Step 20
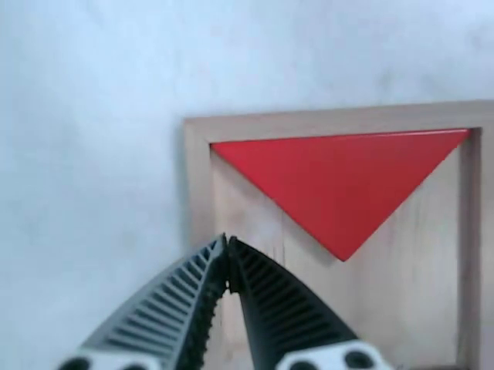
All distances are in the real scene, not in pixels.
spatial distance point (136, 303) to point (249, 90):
8.4 cm
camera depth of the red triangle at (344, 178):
13.4 cm
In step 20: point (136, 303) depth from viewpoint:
9.4 cm
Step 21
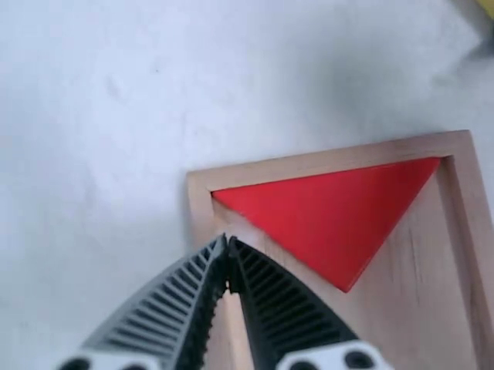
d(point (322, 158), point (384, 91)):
4.5 cm
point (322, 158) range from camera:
14.9 cm
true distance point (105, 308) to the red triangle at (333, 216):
10.5 cm
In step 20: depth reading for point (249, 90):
13.3 cm
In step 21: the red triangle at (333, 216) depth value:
14.6 cm
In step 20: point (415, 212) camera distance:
13.8 cm
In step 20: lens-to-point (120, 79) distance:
13.2 cm
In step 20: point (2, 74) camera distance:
13.2 cm
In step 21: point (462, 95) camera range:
15.7 cm
